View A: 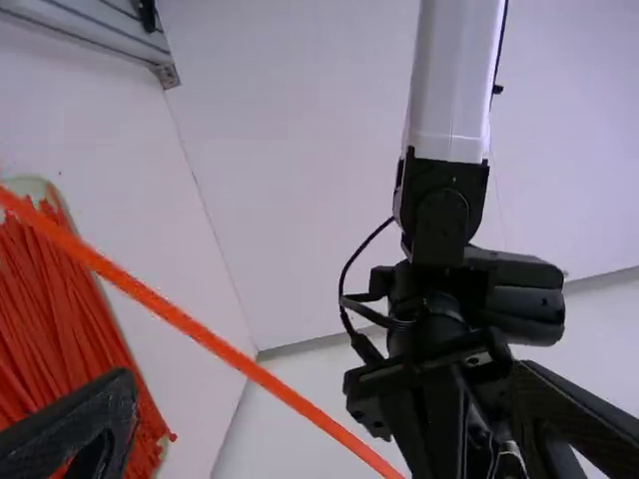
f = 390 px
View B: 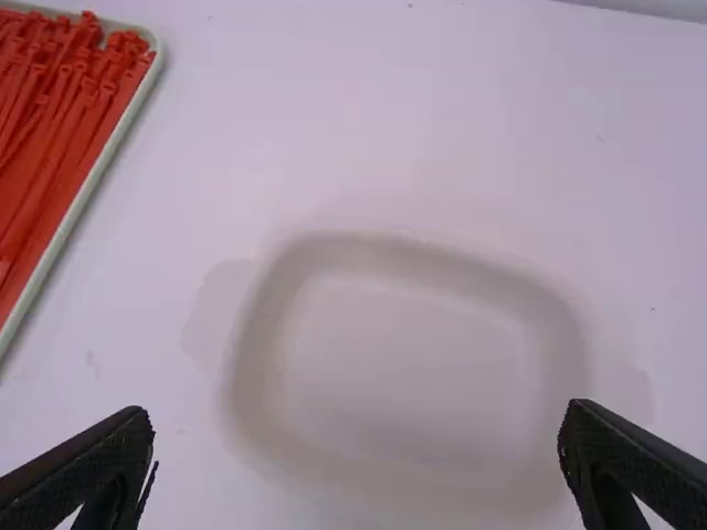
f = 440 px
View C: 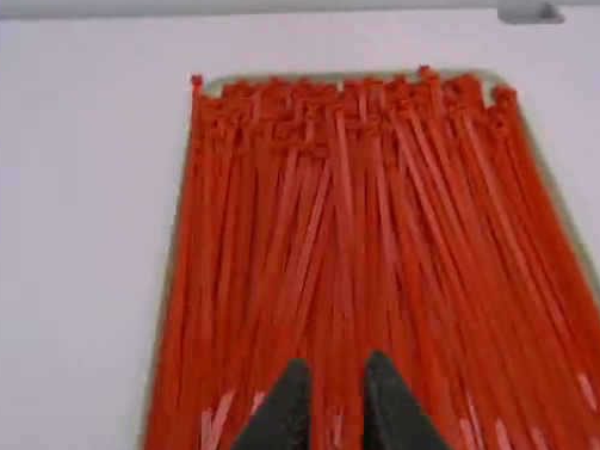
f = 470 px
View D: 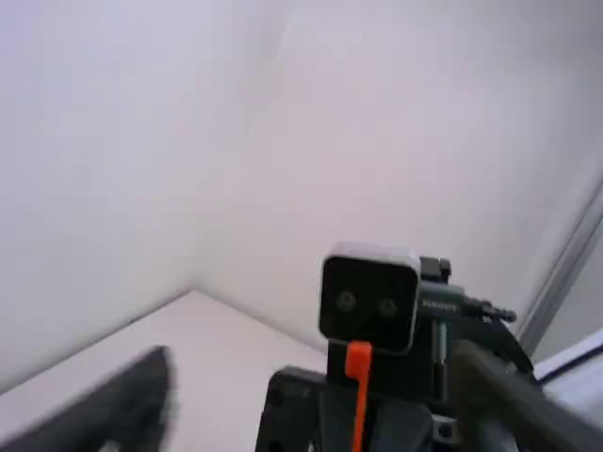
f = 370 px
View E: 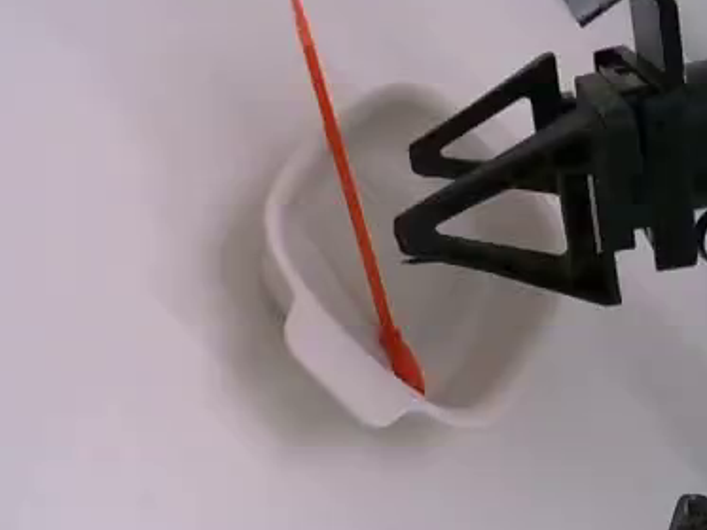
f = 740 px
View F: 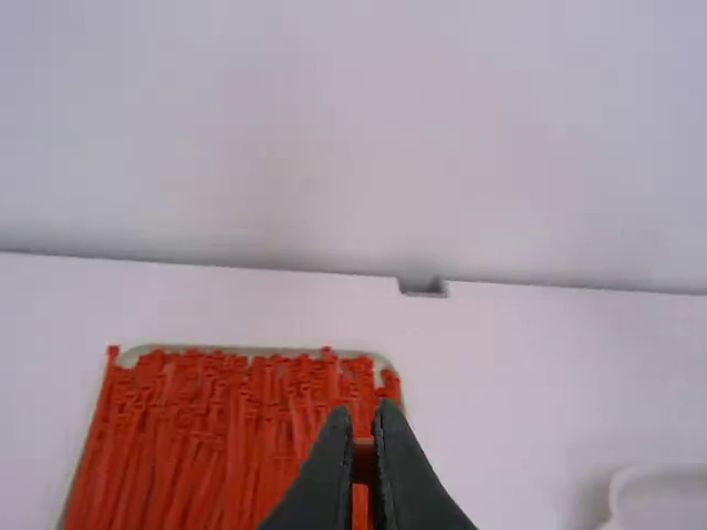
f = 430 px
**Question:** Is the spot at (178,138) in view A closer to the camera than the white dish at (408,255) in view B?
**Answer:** no

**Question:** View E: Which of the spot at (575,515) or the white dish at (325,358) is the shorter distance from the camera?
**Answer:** the white dish at (325,358)

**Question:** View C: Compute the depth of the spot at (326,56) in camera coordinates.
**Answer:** about 42.3 cm

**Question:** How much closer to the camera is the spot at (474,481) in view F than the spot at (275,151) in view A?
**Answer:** 41.9 cm

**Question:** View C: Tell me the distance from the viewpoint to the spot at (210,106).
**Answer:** about 37.0 cm

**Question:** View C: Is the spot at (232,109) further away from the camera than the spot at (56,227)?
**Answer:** yes

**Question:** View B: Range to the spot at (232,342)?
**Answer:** about 22.6 cm

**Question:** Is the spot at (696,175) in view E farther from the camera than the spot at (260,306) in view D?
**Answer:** no

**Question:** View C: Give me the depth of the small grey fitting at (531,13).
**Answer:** about 46.7 cm

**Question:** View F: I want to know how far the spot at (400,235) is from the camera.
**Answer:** about 53.1 cm

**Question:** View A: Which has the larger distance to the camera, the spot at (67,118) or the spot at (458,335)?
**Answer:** the spot at (67,118)

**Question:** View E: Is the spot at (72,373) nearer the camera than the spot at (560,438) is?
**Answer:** yes

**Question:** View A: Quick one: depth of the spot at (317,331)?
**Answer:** about 91.5 cm

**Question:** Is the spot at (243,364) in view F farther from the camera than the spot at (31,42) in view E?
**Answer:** yes

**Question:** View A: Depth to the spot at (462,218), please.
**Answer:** about 27.1 cm

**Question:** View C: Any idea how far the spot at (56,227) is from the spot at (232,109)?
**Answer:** about 14.9 cm

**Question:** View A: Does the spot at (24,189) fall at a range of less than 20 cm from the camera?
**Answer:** no

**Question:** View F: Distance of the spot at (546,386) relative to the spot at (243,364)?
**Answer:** about 32.8 cm

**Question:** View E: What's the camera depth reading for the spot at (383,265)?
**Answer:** about 38.6 cm

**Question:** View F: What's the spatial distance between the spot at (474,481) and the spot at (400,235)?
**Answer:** about 28.0 cm

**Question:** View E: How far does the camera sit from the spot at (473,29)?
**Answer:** about 59.1 cm

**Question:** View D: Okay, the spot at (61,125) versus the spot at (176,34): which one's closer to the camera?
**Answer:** the spot at (61,125)

